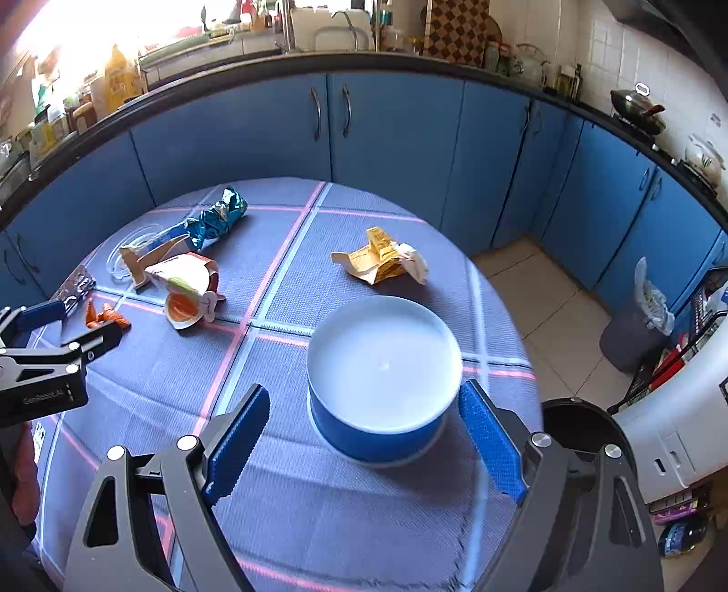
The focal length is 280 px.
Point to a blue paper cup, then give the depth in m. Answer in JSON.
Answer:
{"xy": [382, 369], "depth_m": 0.120}

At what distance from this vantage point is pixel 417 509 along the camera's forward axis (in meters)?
0.119

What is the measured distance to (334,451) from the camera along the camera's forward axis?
14.0 cm

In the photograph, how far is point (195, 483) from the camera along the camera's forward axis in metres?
0.054

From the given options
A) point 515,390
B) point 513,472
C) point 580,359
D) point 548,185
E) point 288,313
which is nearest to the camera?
point 513,472

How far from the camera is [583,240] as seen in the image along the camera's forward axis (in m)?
0.969

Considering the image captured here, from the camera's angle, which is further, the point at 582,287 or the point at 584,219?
the point at 582,287

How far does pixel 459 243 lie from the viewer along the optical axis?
101.4cm

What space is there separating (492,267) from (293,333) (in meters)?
1.149

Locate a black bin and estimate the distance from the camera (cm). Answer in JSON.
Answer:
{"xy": [582, 423], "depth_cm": 22.4}

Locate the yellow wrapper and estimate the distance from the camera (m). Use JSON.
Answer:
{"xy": [382, 259], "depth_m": 0.209}

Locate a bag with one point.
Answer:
(657, 308)

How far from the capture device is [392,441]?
110mm

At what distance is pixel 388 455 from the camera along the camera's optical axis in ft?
0.419

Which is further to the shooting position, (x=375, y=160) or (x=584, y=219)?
(x=584, y=219)

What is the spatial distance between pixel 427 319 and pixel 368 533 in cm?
11.7

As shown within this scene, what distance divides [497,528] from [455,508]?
1.21 inches

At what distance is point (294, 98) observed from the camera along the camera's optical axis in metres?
0.394

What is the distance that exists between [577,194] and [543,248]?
1.227ft

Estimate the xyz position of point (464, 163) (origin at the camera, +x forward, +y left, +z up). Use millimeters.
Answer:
(720, -304, 440)

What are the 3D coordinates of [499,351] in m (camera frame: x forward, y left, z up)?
(0.181, -0.096, -0.030)
